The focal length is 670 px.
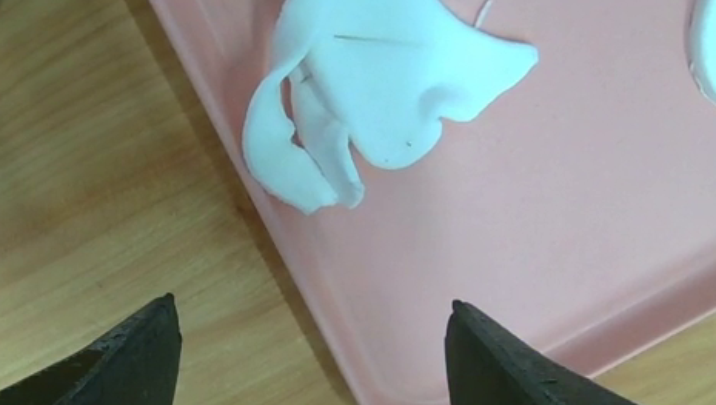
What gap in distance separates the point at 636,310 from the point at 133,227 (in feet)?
0.56

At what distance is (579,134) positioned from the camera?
0.20 m

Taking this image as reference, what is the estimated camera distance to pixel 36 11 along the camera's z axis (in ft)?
0.47

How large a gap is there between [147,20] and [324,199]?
61mm

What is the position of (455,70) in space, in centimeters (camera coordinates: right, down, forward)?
(2.4, -3.4, 17.4)

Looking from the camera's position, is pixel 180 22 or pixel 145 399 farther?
pixel 180 22

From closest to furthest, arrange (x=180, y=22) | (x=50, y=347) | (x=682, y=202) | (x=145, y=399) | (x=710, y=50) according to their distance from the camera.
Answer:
(x=145, y=399), (x=180, y=22), (x=50, y=347), (x=710, y=50), (x=682, y=202)

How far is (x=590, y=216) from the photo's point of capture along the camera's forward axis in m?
0.21

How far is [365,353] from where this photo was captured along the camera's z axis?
0.21 metres

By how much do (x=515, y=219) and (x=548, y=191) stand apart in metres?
0.01

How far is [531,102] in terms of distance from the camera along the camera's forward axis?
0.19 metres

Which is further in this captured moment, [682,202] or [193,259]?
[682,202]

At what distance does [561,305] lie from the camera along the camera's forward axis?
22.6cm

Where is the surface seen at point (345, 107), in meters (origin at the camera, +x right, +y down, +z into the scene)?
(-0.003, -0.023, 0.164)

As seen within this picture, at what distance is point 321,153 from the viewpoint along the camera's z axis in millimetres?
169

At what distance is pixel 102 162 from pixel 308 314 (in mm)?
75

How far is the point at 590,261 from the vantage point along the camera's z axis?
0.730ft

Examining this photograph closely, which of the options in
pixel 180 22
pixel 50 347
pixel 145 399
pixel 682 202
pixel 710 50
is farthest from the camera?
pixel 682 202

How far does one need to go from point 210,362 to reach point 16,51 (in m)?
0.10

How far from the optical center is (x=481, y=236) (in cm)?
20.4

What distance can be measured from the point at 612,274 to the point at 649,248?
15 millimetres

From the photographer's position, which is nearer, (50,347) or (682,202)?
(50,347)

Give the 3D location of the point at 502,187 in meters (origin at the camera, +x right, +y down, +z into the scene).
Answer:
(0.042, -0.004, 0.200)
